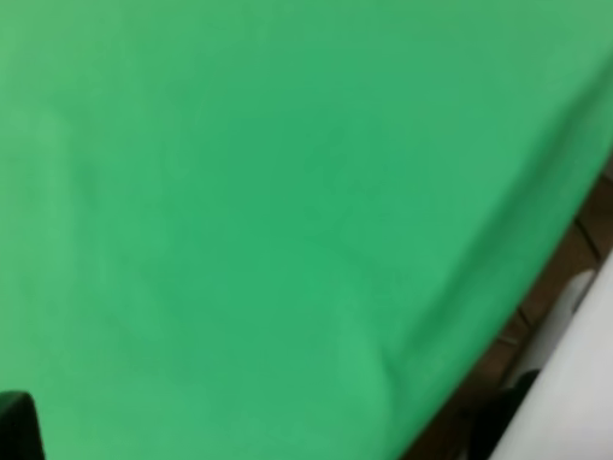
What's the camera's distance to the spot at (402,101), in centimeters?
Around 41.3 centimeters

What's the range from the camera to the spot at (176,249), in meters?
Around 0.366 meters

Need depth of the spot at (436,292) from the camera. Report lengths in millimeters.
Around 362 millimeters

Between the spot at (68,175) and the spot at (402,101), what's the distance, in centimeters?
Around 18.5 centimeters

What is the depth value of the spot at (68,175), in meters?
Around 0.383 meters

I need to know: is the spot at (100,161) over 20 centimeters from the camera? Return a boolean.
True

